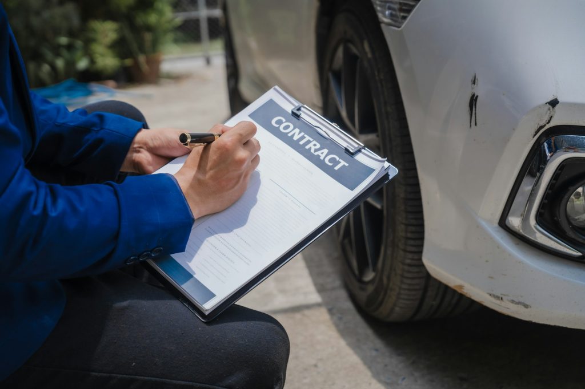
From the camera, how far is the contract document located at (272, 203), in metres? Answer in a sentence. The contract document located at (272, 203) appears at a camera distance of 1.160 m.
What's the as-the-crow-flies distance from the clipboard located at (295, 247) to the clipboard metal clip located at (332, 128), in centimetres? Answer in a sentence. From the clipboard located at (295, 247) to the clipboard metal clip located at (332, 128) it is 17.9 cm.
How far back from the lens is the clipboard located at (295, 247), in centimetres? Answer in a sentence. The clipboard located at (295, 247) lies at roughly 112.1 cm from the camera.
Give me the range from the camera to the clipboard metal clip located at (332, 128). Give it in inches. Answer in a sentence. The distance from the camera to the clipboard metal clip located at (332, 128) is 47.9 in.
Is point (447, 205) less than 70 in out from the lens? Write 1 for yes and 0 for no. 1
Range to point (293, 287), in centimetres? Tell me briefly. The distance from the camera to point (293, 287) is 174.9 cm.
